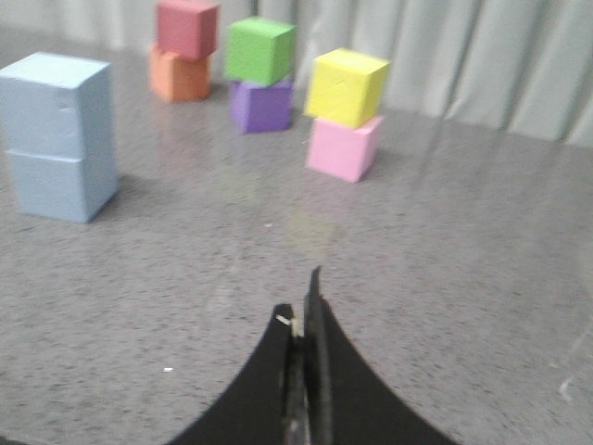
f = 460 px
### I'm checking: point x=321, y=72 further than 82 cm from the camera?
Nope

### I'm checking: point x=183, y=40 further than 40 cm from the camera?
Yep

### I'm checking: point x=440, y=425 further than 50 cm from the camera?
Nope

